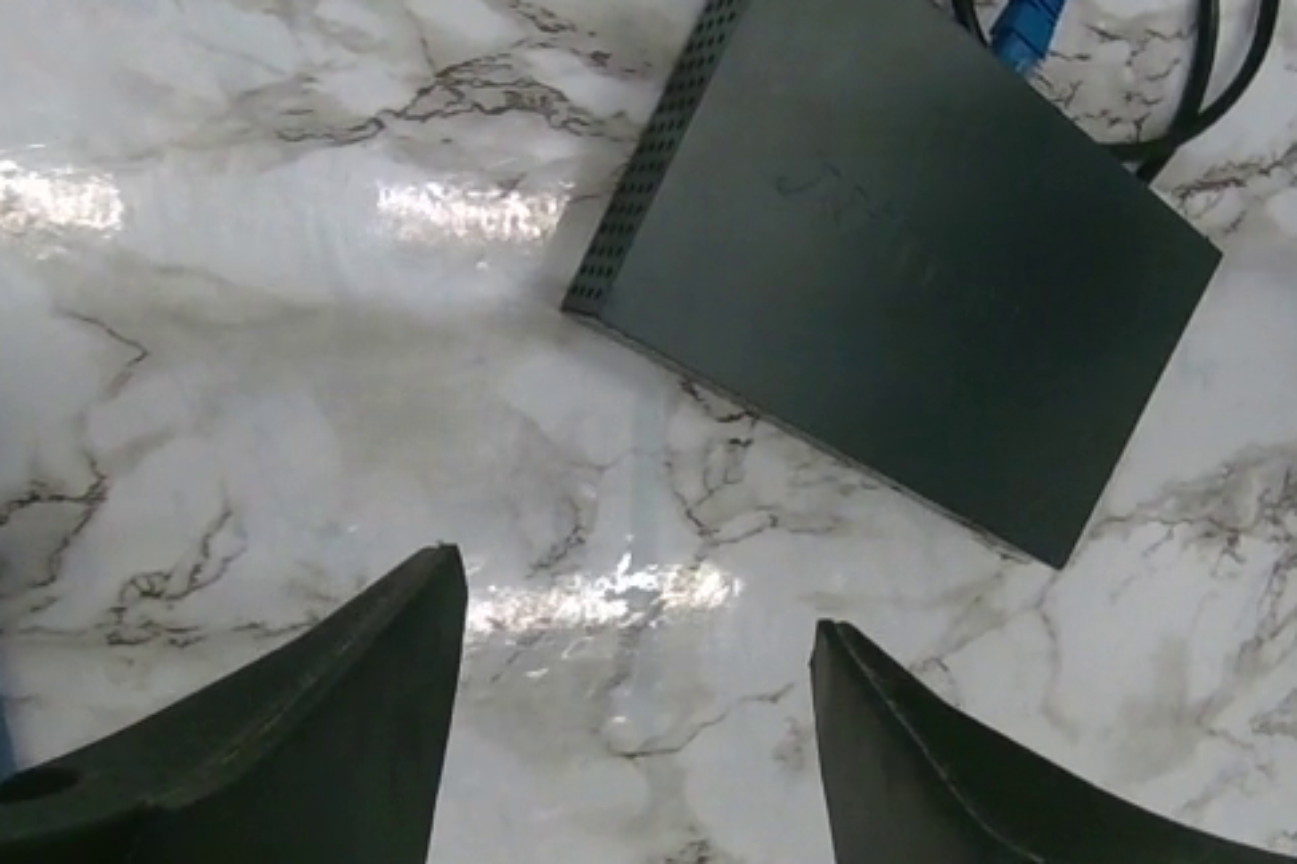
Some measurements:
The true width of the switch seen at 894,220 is 0.099 metres.
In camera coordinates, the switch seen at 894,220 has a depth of 0.243 metres.
